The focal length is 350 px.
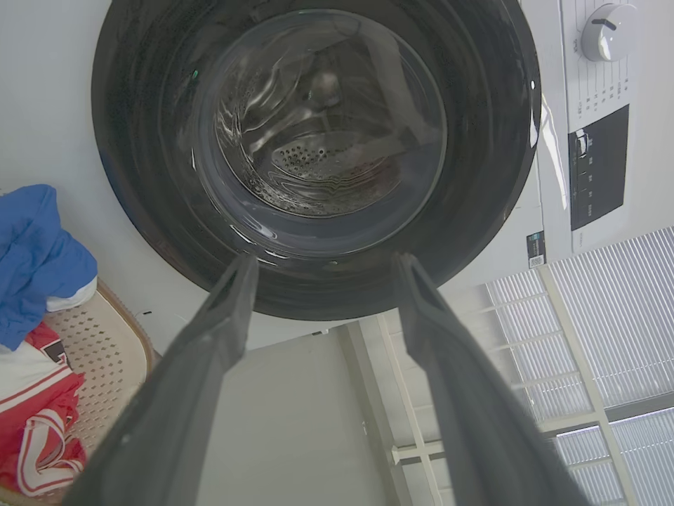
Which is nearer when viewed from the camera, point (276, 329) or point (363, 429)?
point (276, 329)

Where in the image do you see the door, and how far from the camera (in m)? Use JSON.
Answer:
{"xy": [141, 175], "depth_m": 0.408}

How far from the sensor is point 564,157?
0.441m

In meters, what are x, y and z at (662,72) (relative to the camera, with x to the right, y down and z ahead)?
(0.398, -0.220, 0.405)

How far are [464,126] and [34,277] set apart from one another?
0.527 meters

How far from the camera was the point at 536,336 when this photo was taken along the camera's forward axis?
174.7cm

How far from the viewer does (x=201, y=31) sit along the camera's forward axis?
1.111ft

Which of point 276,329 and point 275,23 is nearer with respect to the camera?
point 275,23

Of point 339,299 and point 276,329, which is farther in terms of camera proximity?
point 276,329

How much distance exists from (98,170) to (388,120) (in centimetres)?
38.2

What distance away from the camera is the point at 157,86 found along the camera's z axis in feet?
1.170

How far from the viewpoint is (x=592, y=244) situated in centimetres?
52.9

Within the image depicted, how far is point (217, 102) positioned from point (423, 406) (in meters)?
1.814

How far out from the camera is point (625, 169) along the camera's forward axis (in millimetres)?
472

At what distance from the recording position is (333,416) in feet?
4.862

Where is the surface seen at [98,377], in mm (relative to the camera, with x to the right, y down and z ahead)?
(-359, 188, 508)

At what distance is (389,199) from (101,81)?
368 millimetres

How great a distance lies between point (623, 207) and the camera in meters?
0.507
